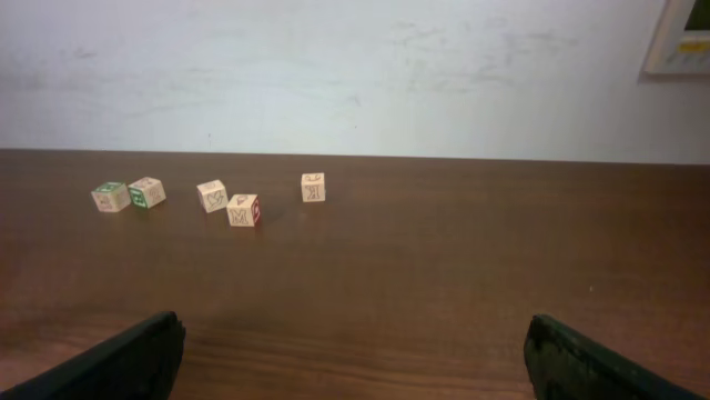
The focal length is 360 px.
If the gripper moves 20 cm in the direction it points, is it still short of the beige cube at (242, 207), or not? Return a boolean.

True

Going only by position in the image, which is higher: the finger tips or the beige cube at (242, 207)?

In the image, the beige cube at (242, 207) appears higher than the finger tips.

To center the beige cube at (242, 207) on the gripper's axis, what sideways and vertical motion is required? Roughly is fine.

Move the gripper 13 cm left and 12 cm down.

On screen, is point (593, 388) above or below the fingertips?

In the image, point (593, 388) is below the fingertips.

